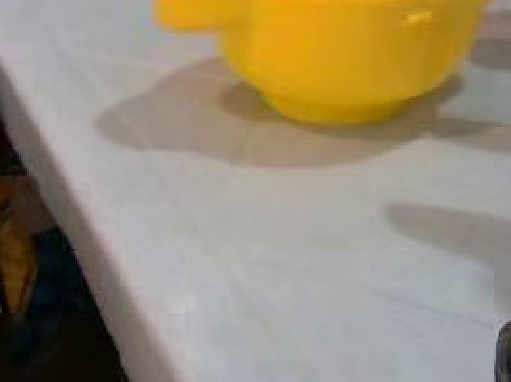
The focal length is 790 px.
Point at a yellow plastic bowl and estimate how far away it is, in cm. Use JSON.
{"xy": [342, 16], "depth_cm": 25.3}
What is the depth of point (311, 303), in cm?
22.4
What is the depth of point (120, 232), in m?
0.258
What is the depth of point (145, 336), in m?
0.228
